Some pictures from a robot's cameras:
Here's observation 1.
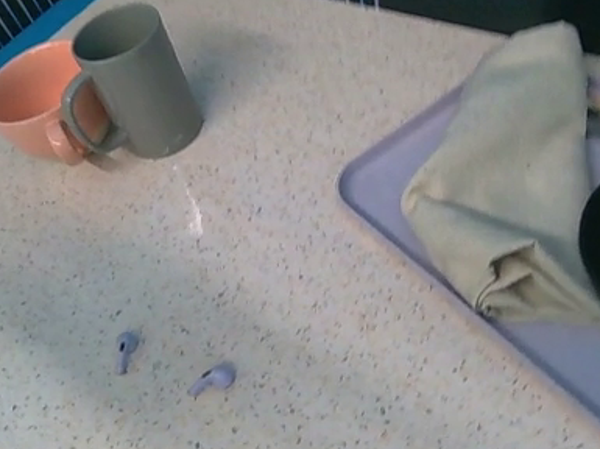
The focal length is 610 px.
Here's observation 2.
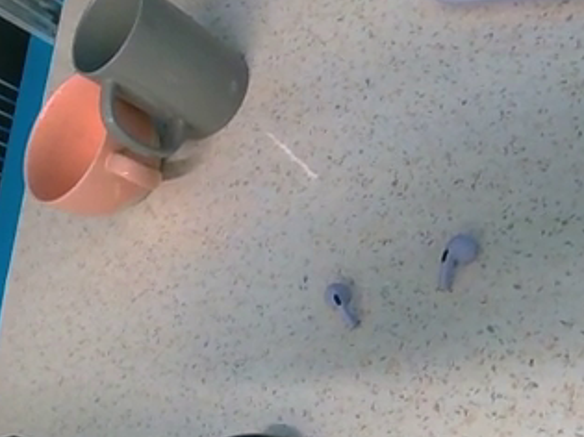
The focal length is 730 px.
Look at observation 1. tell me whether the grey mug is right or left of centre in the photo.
Left.
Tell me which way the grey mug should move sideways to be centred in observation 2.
Right.
